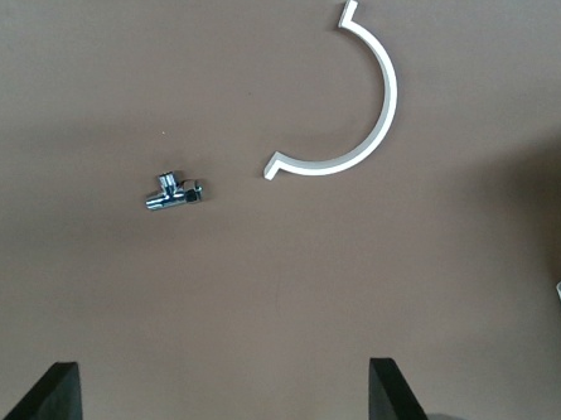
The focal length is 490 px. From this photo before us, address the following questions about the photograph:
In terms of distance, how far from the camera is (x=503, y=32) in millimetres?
488

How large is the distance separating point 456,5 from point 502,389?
468 mm

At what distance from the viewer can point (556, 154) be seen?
534 mm

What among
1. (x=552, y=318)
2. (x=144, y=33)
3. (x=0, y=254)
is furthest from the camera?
(x=552, y=318)

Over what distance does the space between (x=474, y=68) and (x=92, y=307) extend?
1.646 ft

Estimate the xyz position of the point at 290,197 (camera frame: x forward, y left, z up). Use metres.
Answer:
(0.539, -0.010, 0.014)

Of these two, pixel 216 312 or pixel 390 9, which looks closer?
pixel 390 9

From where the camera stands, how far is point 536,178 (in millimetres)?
542

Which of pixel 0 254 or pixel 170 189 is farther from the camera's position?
pixel 0 254

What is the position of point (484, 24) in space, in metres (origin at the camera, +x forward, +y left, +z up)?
(0.485, -0.203, 0.185)

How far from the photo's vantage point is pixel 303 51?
0.49 metres

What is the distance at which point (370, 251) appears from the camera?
0.56 m

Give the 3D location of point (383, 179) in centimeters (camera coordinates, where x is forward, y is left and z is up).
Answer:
(53.6, -11.2, 3.3)

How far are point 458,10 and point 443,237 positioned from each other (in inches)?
9.56

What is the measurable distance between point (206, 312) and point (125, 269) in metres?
0.11

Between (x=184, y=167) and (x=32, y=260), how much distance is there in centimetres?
21.4

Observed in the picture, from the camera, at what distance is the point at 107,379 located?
0.61 m

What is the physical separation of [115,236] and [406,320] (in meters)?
0.36

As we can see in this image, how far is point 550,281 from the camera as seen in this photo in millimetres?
587

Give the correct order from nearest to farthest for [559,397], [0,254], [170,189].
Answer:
[170,189] → [0,254] → [559,397]

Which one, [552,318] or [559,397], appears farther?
[559,397]

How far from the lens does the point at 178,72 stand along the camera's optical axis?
48.8 centimetres

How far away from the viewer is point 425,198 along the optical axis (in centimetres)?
54.6
